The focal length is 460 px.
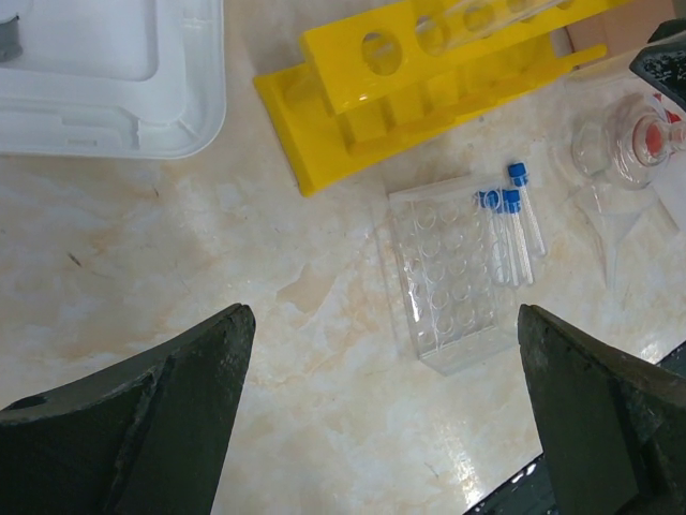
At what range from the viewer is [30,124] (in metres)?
0.24

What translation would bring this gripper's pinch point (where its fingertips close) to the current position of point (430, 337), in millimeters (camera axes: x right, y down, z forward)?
(55, 43, 206)

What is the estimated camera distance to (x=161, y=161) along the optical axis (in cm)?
27.5

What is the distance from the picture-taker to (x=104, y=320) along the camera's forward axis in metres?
0.27

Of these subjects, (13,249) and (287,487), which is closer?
(13,249)

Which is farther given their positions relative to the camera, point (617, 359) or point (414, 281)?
point (414, 281)

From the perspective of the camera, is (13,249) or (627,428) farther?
(13,249)

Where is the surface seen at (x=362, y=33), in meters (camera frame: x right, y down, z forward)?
(0.010, -0.105, 0.217)

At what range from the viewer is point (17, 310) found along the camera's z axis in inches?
10.17

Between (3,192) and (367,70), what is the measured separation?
195 millimetres

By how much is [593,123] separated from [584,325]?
0.19m

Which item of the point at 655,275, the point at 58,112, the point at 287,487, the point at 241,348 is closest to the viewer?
the point at 241,348

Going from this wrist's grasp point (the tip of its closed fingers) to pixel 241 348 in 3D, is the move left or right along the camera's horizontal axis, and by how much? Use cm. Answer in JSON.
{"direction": "left", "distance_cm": 4.3}

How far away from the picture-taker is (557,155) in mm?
385

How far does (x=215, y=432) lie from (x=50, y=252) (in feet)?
0.64

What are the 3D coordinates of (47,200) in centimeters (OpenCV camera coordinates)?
(-15.6, -3.0, 25.8)

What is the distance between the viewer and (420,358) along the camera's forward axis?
1.165 feet

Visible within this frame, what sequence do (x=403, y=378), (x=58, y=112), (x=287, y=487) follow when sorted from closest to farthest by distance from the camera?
(x=58, y=112) → (x=287, y=487) → (x=403, y=378)

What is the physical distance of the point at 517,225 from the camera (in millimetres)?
373

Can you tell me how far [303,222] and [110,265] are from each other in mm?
115

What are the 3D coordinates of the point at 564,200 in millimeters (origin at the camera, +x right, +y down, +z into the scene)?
(196, -51, 394)

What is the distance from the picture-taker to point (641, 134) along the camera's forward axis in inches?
14.37

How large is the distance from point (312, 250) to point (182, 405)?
21.7cm

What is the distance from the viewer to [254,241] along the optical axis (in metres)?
0.30

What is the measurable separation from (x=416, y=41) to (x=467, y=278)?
194mm

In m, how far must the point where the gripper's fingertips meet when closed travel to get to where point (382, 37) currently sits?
0.15

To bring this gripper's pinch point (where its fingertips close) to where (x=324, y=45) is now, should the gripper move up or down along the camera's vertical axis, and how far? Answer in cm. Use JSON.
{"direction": "up", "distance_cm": 11.5}
